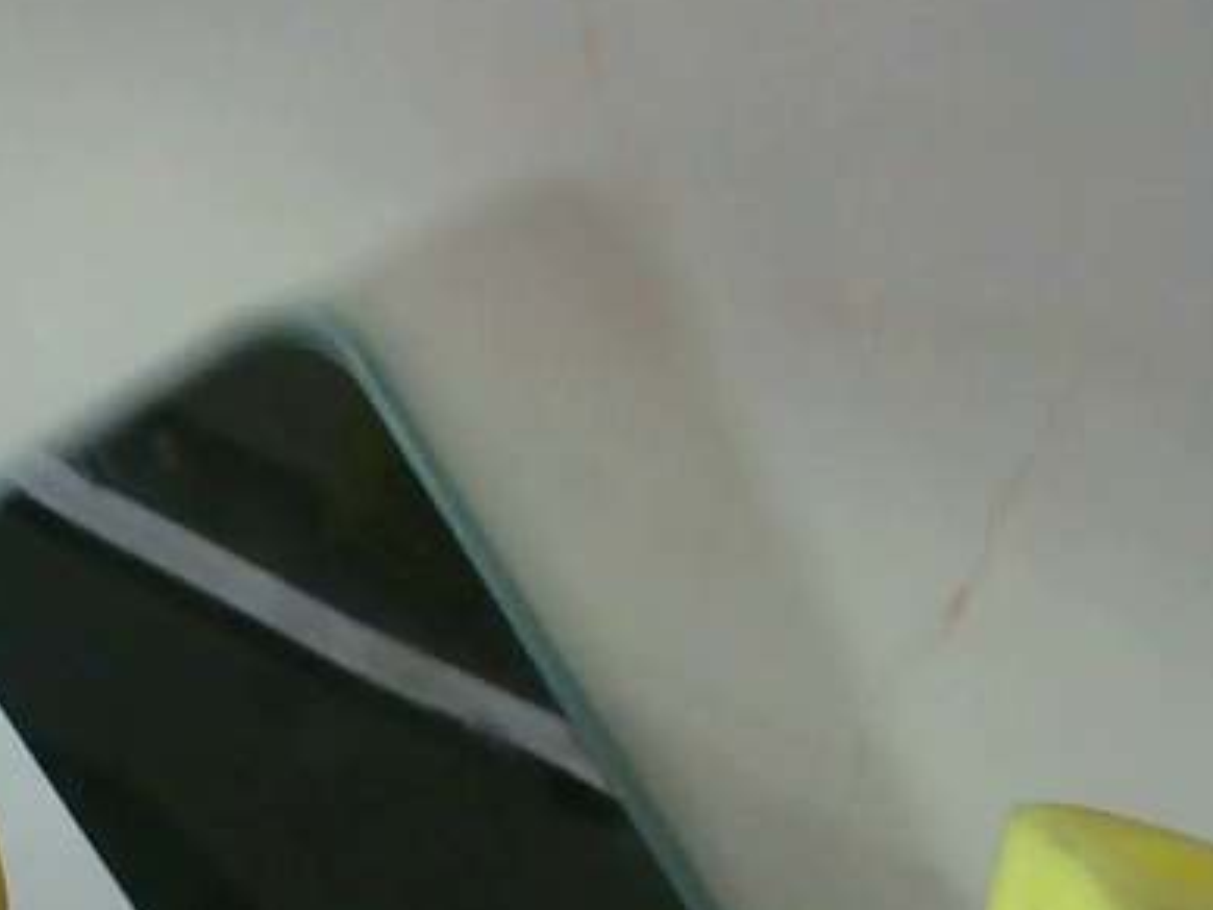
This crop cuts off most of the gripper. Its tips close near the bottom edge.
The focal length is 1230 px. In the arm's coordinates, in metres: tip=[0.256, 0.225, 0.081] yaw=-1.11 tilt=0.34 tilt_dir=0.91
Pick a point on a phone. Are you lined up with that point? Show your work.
Phone: pixel (364, 839)
Spot straight below the gripper: (575, 601)
Gap right in the picture ~ -0.028 m
Gap up in the picture ~ -0.033 m
Picture right, in the arm's axes = (cos(yaw), sin(yaw)) = (cos(-1.11), sin(-1.11)) = (0.445, -0.896)
Picture up, in the arm's axes = (-sin(yaw), cos(yaw)) = (0.896, 0.445)
Move = gap right * picture right + gap up * picture up = -0.028 * (0.445, -0.896) + (-0.033) * (0.896, 0.445) = (-0.042, 0.010) m
Target = tip + move = (0.256, 0.225) + (-0.042, 0.010) = (0.214, 0.235) m
Distance to move = sqrt((-0.042)**2 + 0.010**2) = 0.043 m
Lined up (within 0.02 m)? 0.043 >= 0.02, so no
